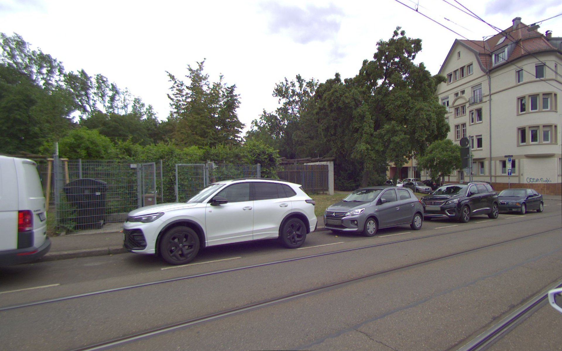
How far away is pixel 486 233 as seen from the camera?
316 inches

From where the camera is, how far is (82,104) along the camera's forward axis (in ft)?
250

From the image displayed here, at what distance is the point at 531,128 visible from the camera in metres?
34.6

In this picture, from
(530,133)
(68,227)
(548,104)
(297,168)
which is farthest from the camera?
(530,133)

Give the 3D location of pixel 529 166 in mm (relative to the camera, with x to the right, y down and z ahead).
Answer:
(27053, -1148, 31592)

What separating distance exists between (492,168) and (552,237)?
33.0 metres

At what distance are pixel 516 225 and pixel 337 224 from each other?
613 cm

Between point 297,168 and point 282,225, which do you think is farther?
point 297,168

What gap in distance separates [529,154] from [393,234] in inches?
1337

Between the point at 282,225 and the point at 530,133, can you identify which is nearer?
the point at 282,225

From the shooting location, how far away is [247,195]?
6403 mm

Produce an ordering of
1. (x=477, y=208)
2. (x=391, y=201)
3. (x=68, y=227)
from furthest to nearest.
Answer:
1. (x=477, y=208)
2. (x=391, y=201)
3. (x=68, y=227)

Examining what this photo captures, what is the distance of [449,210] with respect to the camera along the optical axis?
11666 mm

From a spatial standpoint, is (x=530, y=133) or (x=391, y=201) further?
(x=530, y=133)

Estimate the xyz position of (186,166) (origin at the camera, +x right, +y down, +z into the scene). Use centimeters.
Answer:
(-393, -45, 1167)

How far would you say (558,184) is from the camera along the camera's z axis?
3212cm

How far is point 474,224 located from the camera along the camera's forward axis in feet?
31.6

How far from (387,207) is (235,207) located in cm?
525

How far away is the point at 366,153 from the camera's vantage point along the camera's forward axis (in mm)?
14773

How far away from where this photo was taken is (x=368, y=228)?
28.3 ft

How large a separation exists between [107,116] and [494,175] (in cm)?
6983

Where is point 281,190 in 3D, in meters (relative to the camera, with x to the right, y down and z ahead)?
(-0.03, 0.30, 7.09)

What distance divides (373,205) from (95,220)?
810 cm
